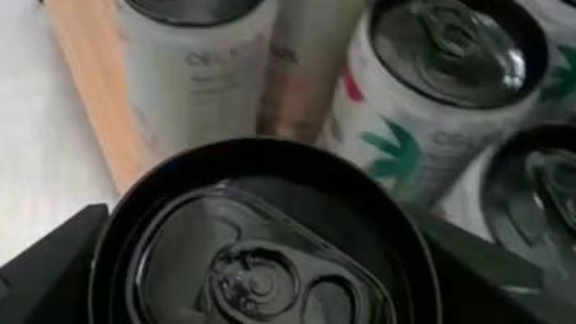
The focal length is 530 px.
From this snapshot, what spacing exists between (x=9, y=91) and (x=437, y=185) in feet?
1.05

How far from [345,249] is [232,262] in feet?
0.07

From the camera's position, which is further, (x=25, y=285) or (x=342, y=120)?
(x=342, y=120)

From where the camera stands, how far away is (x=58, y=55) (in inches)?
15.53

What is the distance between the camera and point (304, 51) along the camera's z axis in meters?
0.23

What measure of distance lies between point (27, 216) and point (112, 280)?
0.905 ft

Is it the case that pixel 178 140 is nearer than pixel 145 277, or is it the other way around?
pixel 145 277

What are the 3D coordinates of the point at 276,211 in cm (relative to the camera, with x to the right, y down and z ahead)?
(-0.2, 0.9, 9.5)

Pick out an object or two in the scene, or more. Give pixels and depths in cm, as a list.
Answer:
- held can [261,290]: 8.5 cm

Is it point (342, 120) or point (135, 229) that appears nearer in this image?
point (135, 229)

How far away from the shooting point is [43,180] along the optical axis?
0.34m

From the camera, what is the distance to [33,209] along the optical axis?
32.5cm

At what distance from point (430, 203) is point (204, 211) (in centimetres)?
12.4

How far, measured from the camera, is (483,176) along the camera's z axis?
14.8cm

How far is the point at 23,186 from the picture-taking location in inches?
13.09

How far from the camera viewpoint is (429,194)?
19.4cm

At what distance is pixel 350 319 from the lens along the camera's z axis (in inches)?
3.40

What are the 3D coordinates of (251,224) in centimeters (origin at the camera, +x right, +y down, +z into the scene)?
(-0.7, 1.1, 9.3)
